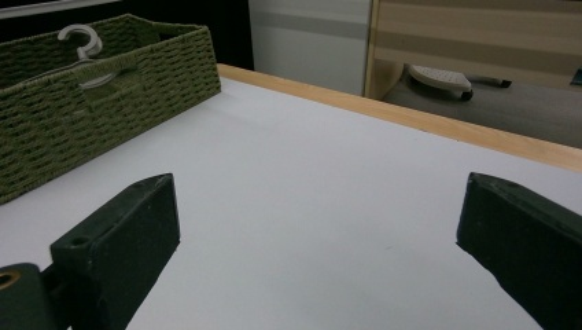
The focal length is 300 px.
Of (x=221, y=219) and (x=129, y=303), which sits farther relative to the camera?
(x=221, y=219)

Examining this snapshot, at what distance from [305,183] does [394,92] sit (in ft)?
5.396

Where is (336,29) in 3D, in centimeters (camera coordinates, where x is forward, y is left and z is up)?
(147.3, -23.0, 66.8)

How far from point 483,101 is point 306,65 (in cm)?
101.4

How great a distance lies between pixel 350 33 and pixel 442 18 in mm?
403

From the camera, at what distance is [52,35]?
54.4 cm

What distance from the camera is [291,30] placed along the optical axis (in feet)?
5.297

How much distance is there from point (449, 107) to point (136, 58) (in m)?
1.629

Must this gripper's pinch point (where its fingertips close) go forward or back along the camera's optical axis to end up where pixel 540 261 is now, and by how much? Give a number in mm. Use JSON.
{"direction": "back", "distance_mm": 45}

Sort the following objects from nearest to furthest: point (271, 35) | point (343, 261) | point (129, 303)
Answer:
point (129, 303)
point (343, 261)
point (271, 35)

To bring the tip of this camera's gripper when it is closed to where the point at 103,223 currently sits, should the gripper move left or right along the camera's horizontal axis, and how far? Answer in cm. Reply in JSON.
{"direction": "left", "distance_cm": 5.0}

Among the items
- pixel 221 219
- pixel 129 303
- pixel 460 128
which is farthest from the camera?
pixel 460 128

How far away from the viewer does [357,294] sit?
24.6 cm

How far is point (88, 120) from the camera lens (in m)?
0.406

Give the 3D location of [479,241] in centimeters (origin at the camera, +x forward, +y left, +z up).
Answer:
(8.4, -5.4, -2.2)

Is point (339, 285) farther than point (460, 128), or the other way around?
point (460, 128)

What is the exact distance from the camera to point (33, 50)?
0.531 m

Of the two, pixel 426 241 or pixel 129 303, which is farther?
pixel 426 241

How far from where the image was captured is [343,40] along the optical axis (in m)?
1.482

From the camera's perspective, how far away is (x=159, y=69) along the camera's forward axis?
0.466 m

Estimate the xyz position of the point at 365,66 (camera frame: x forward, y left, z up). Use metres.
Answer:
(1.493, -0.377, 0.490)

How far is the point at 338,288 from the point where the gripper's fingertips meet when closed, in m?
0.174

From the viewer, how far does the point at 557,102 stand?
159.8 centimetres

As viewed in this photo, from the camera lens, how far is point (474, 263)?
0.859ft

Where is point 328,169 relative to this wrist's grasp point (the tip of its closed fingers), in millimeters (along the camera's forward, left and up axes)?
(265, -39, 0)

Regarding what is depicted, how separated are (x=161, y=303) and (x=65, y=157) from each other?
272 millimetres

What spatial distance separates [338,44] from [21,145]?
1.412 m
